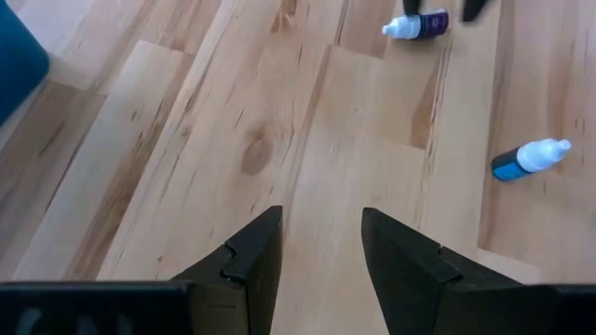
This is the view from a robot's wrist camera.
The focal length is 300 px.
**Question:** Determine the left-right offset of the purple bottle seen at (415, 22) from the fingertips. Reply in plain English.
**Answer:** 7.5 cm to the right, more or less.

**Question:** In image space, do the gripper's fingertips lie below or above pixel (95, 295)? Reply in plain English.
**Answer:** In the picture, the gripper's fingertips are above pixel (95, 295).

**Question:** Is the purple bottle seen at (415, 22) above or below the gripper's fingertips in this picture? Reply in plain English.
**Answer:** The purple bottle seen at (415, 22) appears above the gripper's fingertips in the picture.

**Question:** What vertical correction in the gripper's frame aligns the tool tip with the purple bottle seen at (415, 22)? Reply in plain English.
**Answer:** Shift 8.2 cm up.

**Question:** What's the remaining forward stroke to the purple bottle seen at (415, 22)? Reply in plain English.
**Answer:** About 14.8 cm along the axis.

